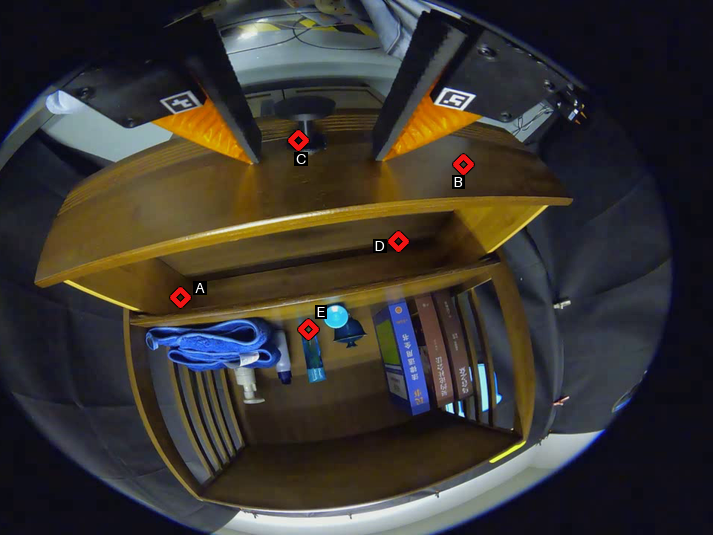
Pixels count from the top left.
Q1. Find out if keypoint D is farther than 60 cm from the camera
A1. no

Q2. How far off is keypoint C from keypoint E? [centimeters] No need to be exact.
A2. 44 cm

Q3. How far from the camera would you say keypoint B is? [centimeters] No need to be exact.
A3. 15 cm

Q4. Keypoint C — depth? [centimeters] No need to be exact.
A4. 13 cm

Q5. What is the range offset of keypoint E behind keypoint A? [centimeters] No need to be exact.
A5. 16 cm

